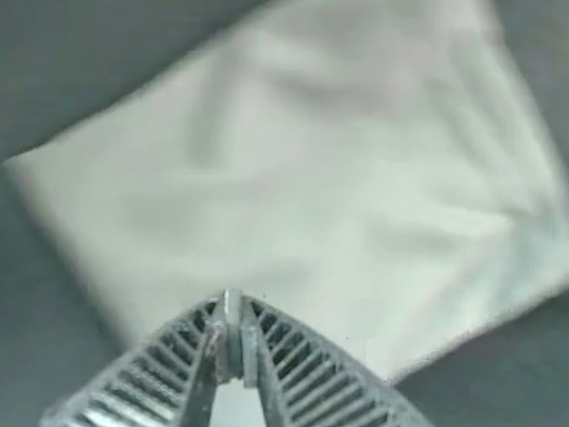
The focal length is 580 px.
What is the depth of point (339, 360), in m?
0.107
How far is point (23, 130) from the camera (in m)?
0.265
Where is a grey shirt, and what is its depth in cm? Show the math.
Pixel: (305, 185)
Edge pixels: (103, 313), (527, 88)
Size in the image = sqrt((527 - 103)^2 + (313 - 88)^2) = 480 px
Actual size ≈ 22.2 cm
Depth = focal length * actual size / size in the image = 580 * 22.2 / 480 = 26.8 cm
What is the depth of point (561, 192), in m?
0.263
